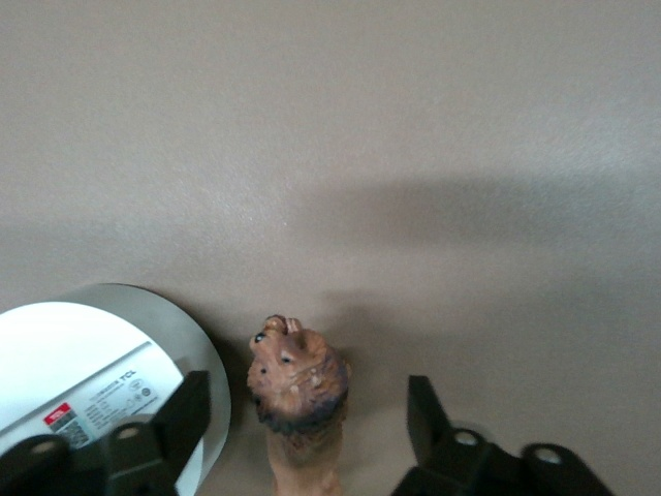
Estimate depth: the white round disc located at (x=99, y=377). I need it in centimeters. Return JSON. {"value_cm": 17.1}
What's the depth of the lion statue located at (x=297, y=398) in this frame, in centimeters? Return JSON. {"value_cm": 11.7}
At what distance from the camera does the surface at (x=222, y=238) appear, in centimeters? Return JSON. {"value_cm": 19.0}
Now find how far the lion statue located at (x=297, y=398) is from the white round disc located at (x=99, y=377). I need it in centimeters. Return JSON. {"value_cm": 10.6}
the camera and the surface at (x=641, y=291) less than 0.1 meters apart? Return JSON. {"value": false}
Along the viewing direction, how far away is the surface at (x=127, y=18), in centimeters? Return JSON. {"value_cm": 18.0}
